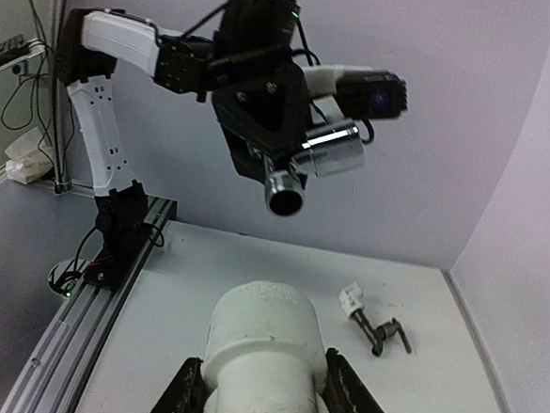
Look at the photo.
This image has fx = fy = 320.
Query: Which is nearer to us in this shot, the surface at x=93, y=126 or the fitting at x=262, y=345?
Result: The fitting at x=262, y=345.
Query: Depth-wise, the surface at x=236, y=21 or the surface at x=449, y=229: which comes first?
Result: The surface at x=236, y=21.
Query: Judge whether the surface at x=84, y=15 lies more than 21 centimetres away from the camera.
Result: Yes.
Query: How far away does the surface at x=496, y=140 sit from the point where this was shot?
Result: Approximately 61.5 centimetres.
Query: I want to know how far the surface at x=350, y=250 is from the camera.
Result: Approximately 77.8 centimetres.
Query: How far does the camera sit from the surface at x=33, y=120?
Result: Approximately 64.9 centimetres.
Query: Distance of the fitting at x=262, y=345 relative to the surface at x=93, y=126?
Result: Approximately 48.5 centimetres.
